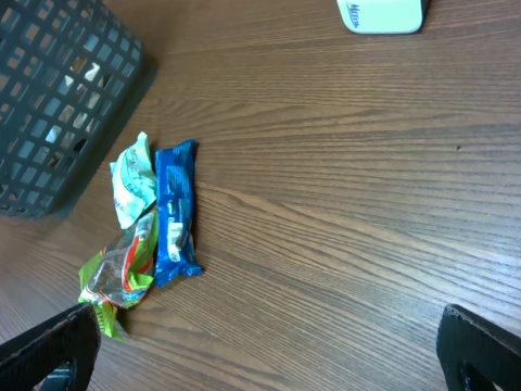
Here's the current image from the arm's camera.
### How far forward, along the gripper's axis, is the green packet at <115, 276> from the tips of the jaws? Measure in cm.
26.5 centimetres ahead.

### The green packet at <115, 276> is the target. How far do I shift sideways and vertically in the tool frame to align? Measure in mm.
It's 181 millimetres to the left and 191 millimetres down.

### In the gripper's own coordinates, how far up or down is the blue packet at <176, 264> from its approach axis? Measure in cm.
In gripper coordinates, the vertical correction needed to align with the blue packet at <176, 264> is 17.3 centimetres down.

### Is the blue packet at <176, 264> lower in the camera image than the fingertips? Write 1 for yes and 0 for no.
0.

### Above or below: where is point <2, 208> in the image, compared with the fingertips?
Point <2, 208> appears above the fingertips in the image.

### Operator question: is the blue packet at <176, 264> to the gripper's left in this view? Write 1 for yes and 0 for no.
1

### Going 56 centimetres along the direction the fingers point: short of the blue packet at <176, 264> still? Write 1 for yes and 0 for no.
0

